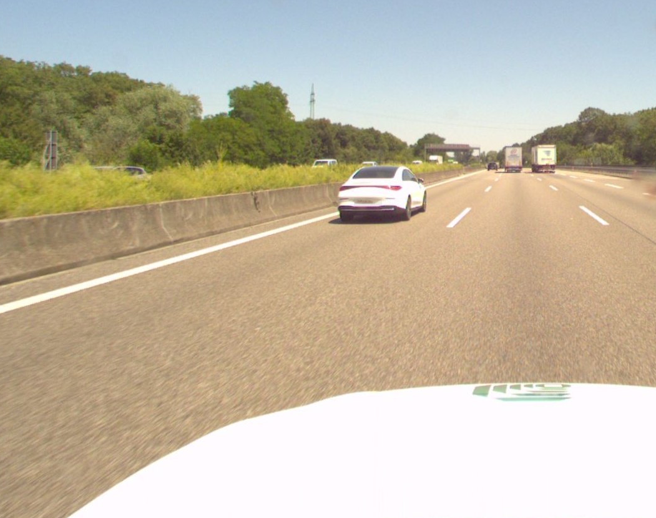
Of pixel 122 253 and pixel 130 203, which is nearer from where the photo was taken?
pixel 122 253

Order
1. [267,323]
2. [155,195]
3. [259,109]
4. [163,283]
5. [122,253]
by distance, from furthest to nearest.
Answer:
[259,109], [155,195], [122,253], [163,283], [267,323]

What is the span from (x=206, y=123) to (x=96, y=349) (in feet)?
240

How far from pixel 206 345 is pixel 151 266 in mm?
5038

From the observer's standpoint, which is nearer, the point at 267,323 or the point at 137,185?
the point at 267,323

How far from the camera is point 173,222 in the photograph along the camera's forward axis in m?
13.9

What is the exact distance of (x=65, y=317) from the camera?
740cm

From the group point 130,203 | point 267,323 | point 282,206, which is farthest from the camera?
point 282,206

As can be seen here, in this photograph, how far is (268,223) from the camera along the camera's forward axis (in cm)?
1779

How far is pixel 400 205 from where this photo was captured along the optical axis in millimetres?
15199

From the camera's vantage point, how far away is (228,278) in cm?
902

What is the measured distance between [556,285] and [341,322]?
267 centimetres

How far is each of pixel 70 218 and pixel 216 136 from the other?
6438 centimetres

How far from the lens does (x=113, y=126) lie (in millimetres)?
90186

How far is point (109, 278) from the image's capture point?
386 inches

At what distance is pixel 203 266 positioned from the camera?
34.1ft

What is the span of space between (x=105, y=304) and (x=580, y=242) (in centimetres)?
733

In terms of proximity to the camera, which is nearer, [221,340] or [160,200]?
[221,340]

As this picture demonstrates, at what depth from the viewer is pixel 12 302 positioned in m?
8.35

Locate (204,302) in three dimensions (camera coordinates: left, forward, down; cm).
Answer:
(124, 766, 43)

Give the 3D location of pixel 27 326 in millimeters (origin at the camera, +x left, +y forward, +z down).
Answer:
(2716, 7218, 557)

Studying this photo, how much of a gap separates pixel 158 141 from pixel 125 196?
51.4 m

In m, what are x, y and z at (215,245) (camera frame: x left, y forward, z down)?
(1.96, 12.88, -0.32)
